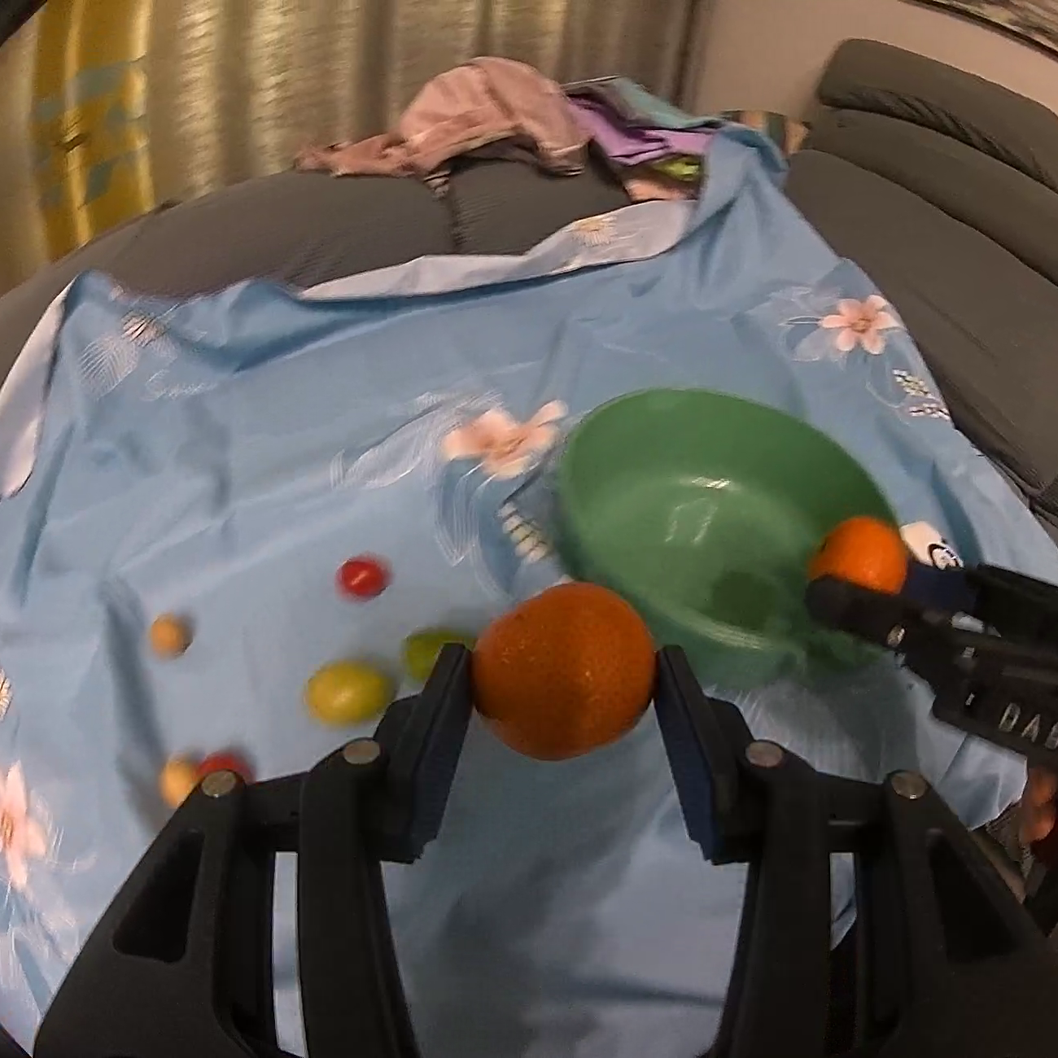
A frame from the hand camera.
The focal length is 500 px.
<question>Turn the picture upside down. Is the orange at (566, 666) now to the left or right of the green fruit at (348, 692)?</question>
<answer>Left</answer>
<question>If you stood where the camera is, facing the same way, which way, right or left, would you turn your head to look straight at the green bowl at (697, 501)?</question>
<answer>Right</answer>
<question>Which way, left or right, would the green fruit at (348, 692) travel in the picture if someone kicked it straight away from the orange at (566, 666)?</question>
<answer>Left</answer>
